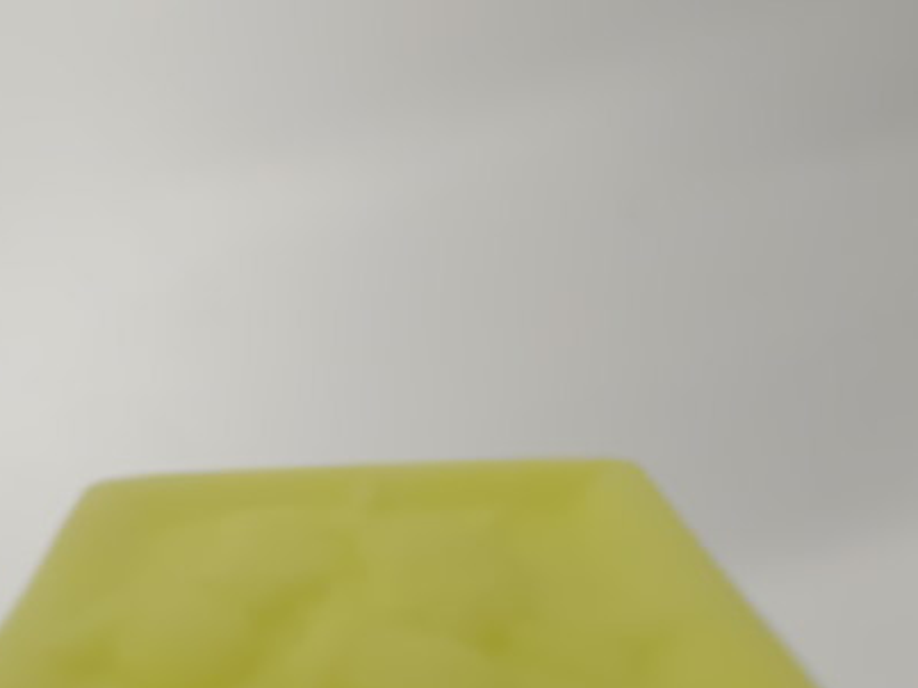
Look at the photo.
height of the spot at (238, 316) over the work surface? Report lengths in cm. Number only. 0.0
